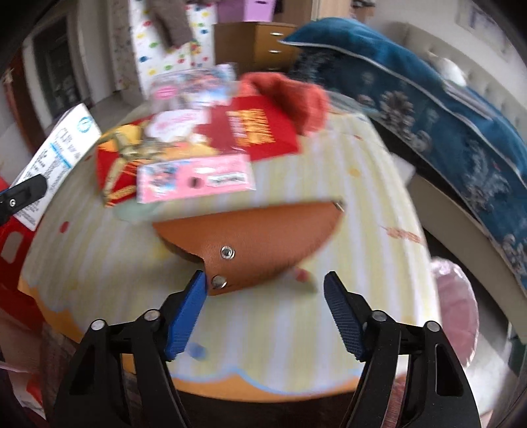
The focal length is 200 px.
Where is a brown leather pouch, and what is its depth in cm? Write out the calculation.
Location: (257, 237)
Edge pixels: (246, 209), (258, 284)
Apparent size = sqrt((258 - 246)^2 + (284 - 209)^2) = 76 px
True size ≈ 4.9 cm
Depth = focal length * true size / apparent size = 200 * 4.9 / 76 = 12.9 cm
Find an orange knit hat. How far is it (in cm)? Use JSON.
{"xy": [290, 95], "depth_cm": 17.6}
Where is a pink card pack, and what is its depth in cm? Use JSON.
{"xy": [198, 181], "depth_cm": 15.5}
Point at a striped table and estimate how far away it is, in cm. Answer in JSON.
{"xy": [99, 257], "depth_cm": 12.2}
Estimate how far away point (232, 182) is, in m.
0.164
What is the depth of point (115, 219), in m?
0.143
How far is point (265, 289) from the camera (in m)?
0.122
